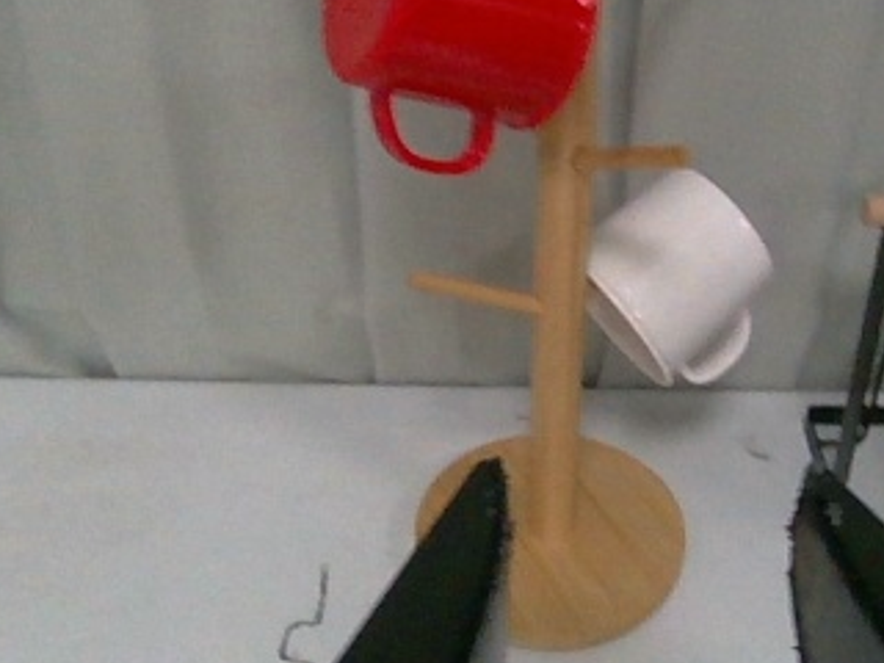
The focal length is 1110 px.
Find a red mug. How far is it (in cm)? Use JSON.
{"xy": [459, 1], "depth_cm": 34.1}
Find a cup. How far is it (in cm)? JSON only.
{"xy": [680, 263], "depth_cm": 45.2}
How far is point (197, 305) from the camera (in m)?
0.57
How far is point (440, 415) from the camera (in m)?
0.60
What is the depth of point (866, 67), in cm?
48.6
